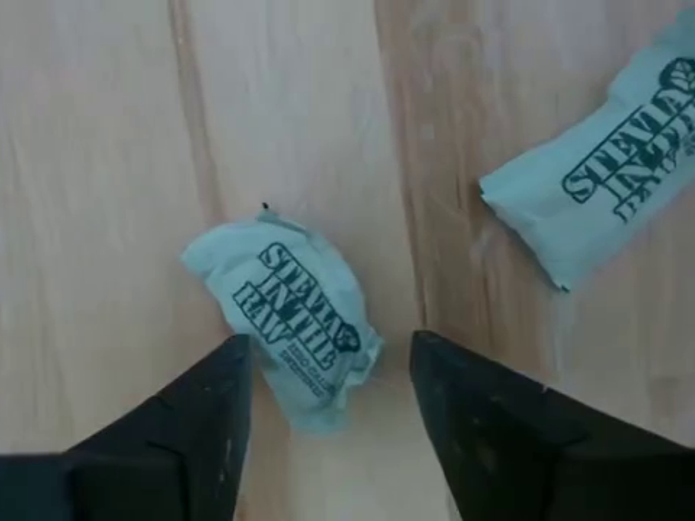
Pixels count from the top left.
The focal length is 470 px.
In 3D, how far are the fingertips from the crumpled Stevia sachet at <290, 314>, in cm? 1.3 centimeters
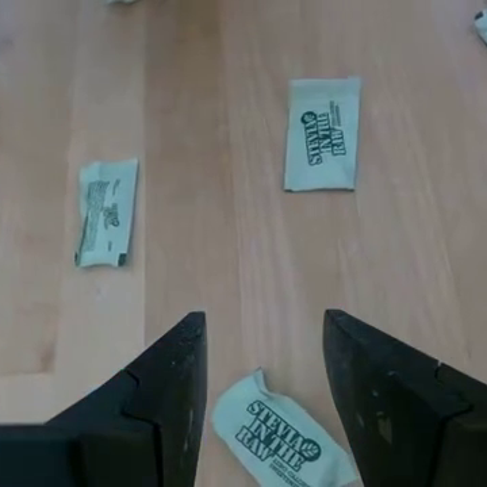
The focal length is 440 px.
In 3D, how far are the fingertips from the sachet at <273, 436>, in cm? 8.7 centimeters
